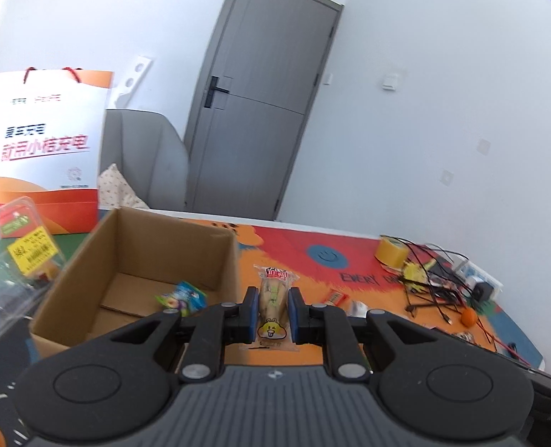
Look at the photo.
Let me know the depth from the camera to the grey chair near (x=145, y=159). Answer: 836 mm
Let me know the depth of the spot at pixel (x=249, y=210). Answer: 2171 mm
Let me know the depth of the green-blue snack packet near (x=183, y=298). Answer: 273 mm
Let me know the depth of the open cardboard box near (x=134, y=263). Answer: 304 mm
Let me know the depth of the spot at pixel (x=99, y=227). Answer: 228 mm
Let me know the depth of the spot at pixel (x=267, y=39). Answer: 1566 mm
